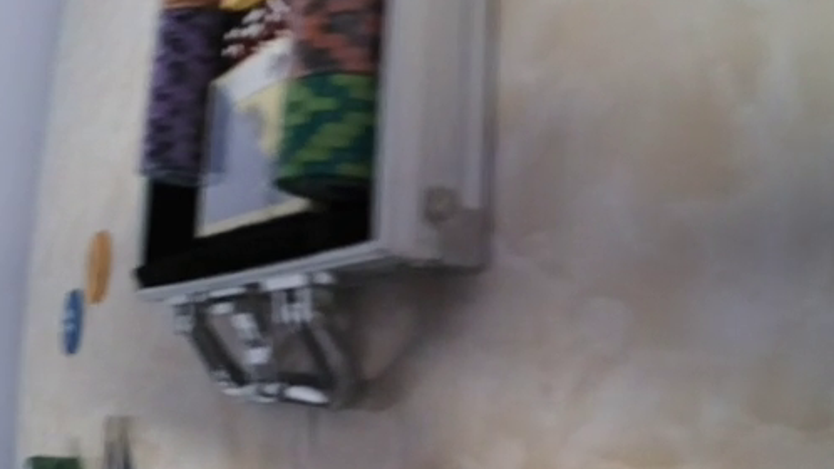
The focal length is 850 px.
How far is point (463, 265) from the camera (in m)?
0.22
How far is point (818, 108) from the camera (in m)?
0.15
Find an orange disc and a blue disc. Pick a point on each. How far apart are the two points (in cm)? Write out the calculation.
Orange disc: pixel (97, 277), depth ≈ 54.5 cm
Blue disc: pixel (76, 302), depth ≈ 59.3 cm
Offset across the image ≈ 4.3 cm
Depth offset = 59.3 - 54.5 = 4.8 cm
Total distance = √(offset across the image² + depth offset²) = √(4.3² + 4.8²) = 6.4 cm
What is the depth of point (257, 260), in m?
0.27
